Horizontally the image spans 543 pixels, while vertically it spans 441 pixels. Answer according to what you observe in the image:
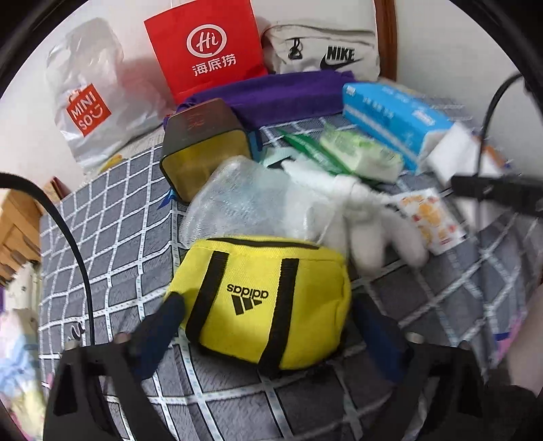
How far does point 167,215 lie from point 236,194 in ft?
0.26

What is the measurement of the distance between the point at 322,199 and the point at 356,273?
0.179 ft

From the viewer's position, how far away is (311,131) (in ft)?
0.80

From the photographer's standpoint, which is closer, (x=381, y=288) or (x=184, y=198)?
(x=381, y=288)

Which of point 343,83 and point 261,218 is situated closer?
point 261,218

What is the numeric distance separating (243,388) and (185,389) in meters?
0.04

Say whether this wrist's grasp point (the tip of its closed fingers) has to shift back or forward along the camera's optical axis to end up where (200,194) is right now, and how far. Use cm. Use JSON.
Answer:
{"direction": "forward", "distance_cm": 3.6}

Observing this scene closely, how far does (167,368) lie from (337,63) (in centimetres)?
60.8

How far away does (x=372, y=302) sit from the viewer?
3.71 inches

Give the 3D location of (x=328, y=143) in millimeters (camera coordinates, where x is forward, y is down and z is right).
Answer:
(178, -87, 57)

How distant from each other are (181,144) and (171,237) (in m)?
0.08

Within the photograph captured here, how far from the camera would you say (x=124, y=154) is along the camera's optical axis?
0.33 meters

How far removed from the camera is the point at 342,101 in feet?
0.82

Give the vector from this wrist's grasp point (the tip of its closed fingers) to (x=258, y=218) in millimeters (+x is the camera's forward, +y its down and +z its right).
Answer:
(19, -47, -7)

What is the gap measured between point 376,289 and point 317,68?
0.49 m

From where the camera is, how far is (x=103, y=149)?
1.053 ft

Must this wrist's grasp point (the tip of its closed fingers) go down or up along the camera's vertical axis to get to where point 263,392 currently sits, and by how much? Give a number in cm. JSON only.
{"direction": "down", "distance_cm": 5.4}

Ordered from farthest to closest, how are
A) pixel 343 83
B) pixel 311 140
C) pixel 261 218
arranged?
pixel 343 83
pixel 311 140
pixel 261 218

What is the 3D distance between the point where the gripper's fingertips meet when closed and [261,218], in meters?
0.05

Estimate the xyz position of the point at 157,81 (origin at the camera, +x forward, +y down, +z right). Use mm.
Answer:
(348, -375, -269)

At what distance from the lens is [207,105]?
206mm

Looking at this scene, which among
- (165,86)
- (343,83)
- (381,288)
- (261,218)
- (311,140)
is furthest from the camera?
(165,86)

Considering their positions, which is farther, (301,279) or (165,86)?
(165,86)

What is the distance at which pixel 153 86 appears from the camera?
1.099 feet

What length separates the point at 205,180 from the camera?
7.24 inches

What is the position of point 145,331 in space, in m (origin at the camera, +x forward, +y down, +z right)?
(0.069, 0.040, -0.051)

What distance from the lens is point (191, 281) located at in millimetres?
119
